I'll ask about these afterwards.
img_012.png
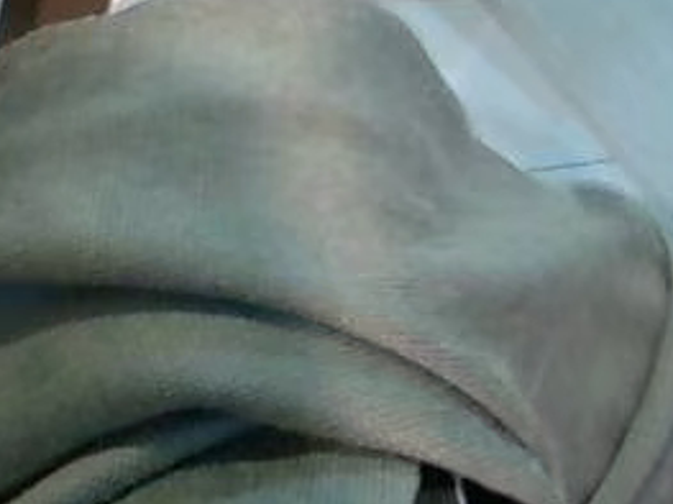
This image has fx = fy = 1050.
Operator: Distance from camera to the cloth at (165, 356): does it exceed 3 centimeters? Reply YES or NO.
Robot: YES
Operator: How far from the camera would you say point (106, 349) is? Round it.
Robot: 8 centimeters
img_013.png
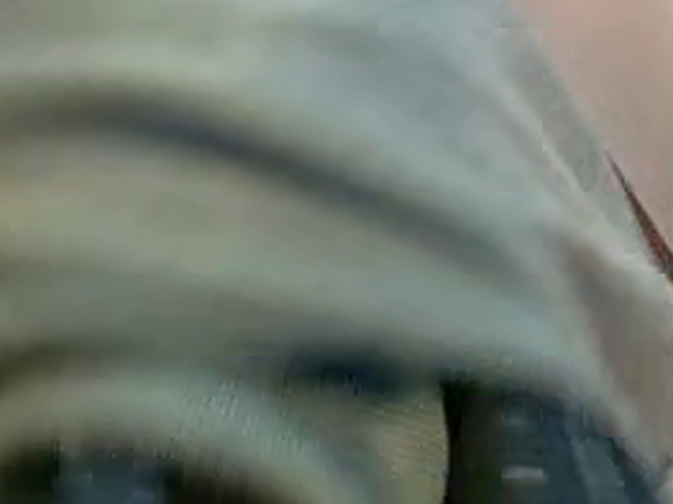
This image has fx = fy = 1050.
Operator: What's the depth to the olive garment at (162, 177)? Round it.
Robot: 9 centimeters
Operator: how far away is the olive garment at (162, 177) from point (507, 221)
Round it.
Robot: 3 centimeters
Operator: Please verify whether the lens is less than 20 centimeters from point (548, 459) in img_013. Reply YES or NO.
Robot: YES
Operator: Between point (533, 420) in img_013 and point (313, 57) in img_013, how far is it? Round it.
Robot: 4 centimeters
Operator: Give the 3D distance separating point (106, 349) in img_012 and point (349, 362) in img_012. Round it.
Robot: 2 centimeters
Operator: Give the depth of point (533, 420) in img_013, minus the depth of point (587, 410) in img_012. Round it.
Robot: -3 centimeters
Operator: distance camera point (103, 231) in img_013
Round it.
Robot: 8 centimeters
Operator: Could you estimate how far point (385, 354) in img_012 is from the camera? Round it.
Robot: 8 centimeters
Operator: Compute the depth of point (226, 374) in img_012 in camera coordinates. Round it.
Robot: 7 centimeters
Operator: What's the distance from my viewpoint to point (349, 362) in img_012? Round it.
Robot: 8 centimeters
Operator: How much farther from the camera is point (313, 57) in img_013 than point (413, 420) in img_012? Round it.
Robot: 2 centimeters
